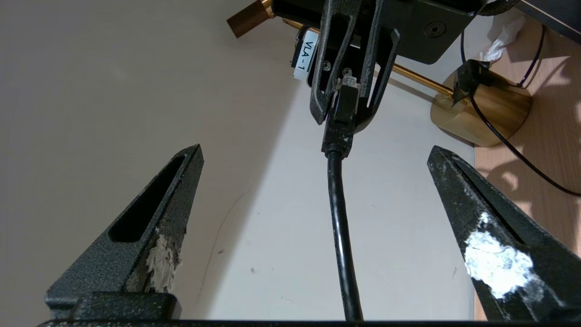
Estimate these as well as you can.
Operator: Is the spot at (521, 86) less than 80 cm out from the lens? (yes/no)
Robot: Yes
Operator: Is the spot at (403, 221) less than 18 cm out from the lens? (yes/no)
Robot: No
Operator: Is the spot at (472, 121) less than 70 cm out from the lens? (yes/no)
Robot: Yes
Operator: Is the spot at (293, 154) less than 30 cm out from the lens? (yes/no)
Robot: No
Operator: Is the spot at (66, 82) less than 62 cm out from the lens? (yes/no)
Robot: Yes
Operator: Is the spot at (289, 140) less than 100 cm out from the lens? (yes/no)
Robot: Yes
